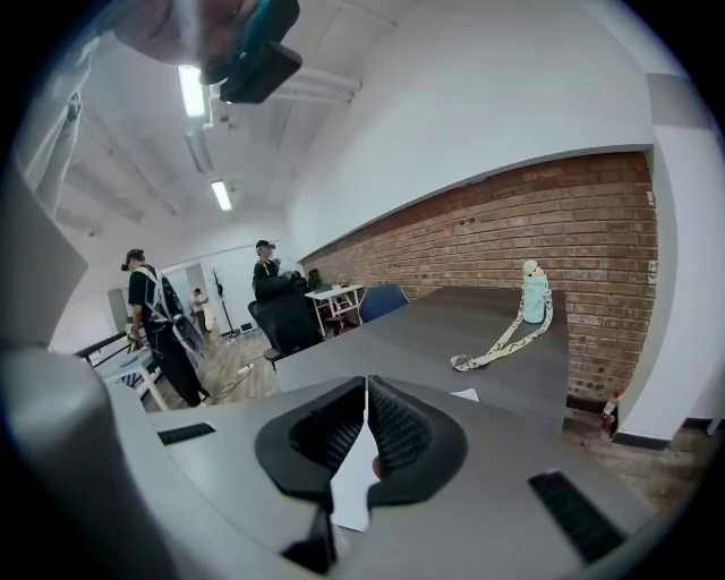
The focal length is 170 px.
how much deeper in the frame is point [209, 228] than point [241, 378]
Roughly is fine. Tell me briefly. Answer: By about 1.7 metres.
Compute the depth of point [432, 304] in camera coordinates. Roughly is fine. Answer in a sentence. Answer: That's 1.0 metres.
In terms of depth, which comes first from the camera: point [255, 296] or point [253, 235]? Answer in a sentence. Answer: Point [255, 296] is closer.
